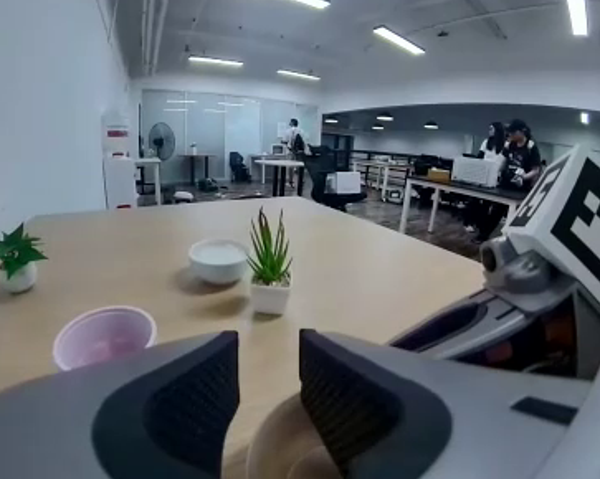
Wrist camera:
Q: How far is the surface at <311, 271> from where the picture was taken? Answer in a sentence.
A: The range from the camera to the surface at <311, 271> is 44.4 centimeters.
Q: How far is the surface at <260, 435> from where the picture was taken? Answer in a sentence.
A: The range from the camera to the surface at <260, 435> is 17.0 centimeters.
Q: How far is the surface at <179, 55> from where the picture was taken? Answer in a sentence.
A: The range from the camera to the surface at <179, 55> is 420.0 centimeters.
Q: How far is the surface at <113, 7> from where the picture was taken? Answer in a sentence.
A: The range from the camera to the surface at <113, 7> is 150.7 centimeters.
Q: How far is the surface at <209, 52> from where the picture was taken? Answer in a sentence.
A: The range from the camera to the surface at <209, 52> is 436.9 centimeters.
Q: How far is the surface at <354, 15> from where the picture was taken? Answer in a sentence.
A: The range from the camera to the surface at <354, 15> is 351.5 centimeters.
